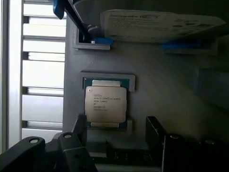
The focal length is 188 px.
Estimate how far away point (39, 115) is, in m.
0.210
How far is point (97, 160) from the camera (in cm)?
18.0
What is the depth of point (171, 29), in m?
0.113
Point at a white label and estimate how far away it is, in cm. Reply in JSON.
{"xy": [158, 25], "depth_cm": 10.0}
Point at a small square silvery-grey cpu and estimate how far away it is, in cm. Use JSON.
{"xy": [106, 104], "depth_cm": 18.5}
